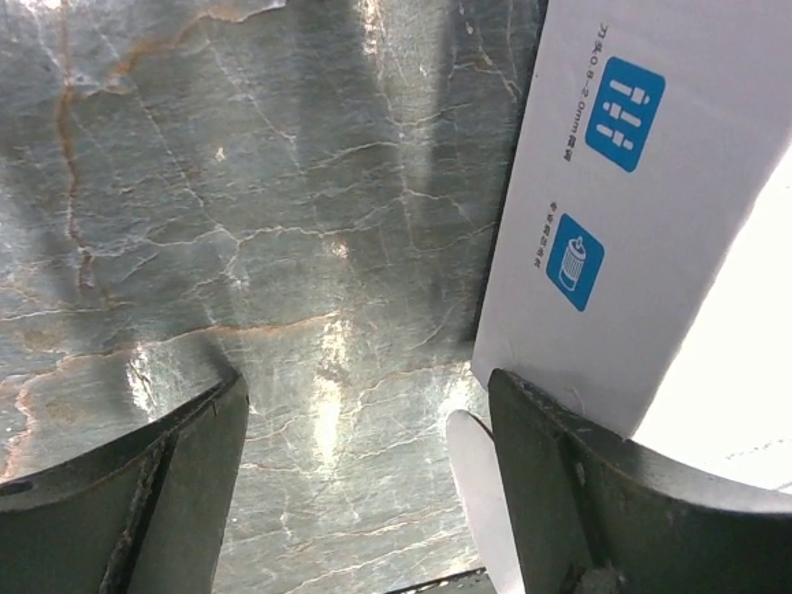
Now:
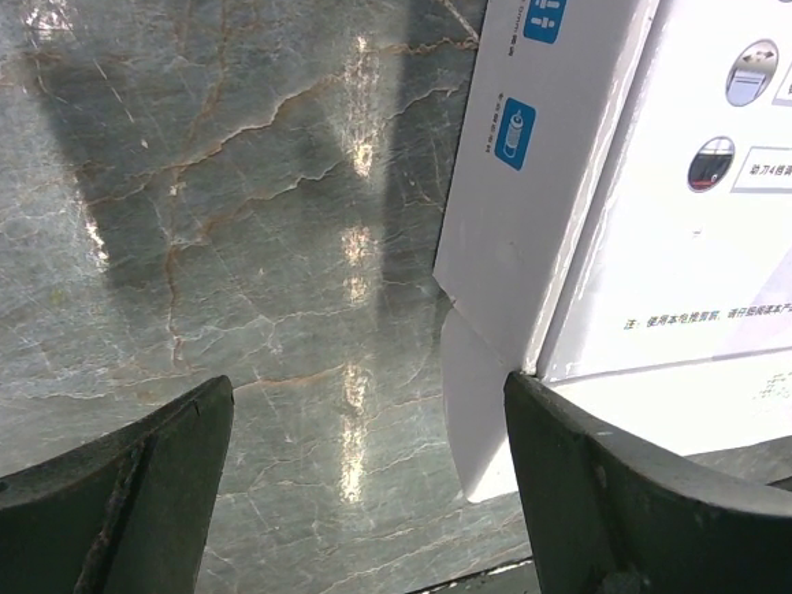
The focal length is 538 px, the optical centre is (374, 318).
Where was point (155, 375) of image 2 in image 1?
[50, 307]
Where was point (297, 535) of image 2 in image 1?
[260, 529]
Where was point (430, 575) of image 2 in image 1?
[418, 573]
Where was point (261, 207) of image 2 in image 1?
[224, 35]
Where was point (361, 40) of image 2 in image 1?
out of view
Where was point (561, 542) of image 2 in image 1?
on the gripper
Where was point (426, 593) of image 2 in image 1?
[411, 592]
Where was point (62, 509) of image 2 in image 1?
on the gripper
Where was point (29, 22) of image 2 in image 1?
out of view
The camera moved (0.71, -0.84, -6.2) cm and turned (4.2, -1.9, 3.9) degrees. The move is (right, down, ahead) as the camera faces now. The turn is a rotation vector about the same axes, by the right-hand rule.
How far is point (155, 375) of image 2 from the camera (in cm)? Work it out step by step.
In image 1: (50, 307)
Lens distortion: small
Without the rotation = (50, 307) rotated by (-4.2, 1.9, -3.9) degrees = (74, 367)
Parallax in x = 74 - 155 = -81 px
Pixels from centre = 74 - 374 = -300 px
Depth = (focal length · move right - pixels from centre · move ahead) / parallax = (538 · 0.71 - (-300) · (-6.2)) / (-81) = (381.98 - 1860) / (-81) = -1478.02 / (-81) = 18.2 cm
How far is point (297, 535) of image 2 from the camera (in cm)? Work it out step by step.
In image 1: (260, 529)
Lens distortion: small
Without the rotation = (260, 529) rotated by (-4.2, 1.9, -3.9) degrees = (291, 581)
Parallax in y = 581 - 535 = 46 px
Pixels from centre = 581 - 318 = 263 px
Depth = (focal length · move down - pixels from centre · move ahead) / parallax = (538 · (-0.84) - 263 · (-6.2)) / 46 = (-451.92 - (-1630.6)) / 46 = 1178.68 / 46 = 25.6 cm
